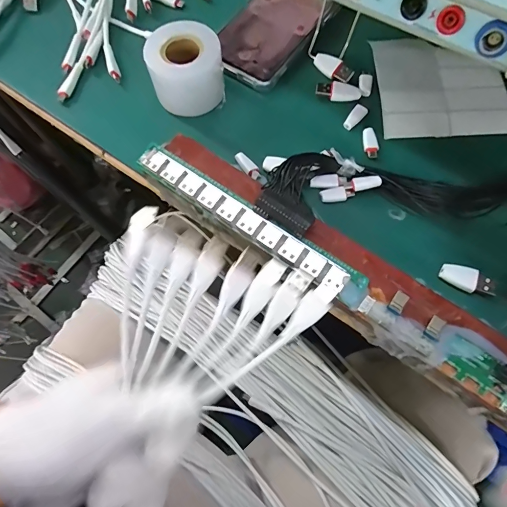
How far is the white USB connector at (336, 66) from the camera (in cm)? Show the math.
Opposite edges: (314, 56), (350, 78)
True size ~ 3.6 cm
Size in pixels = sqrt((350 - 314)**2 + (78 - 56)**2) = 42 px
Focal length ~ 360 px
Depth = focal length * true size / size in pixels = 360 * 3.6 / 42 = 30.9 cm
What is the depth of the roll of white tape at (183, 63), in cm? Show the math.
Opposite edges: (183, 20), (183, 116)
True size ~ 7.8 cm
Size in pixels = 116 - 20 = 96 px
Depth = focal length * true size / size in pixels = 360 * 7.8 / 96 = 29.2 cm
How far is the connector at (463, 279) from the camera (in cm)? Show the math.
Opposite edges: (439, 269), (495, 288)
True size ~ 3.9 cm
Size in pixels = sqrt((495 - 439)**2 + (288 - 269)**2) = 59 px
Depth = focal length * true size / size in pixels = 360 * 3.9 / 59 = 23.8 cm
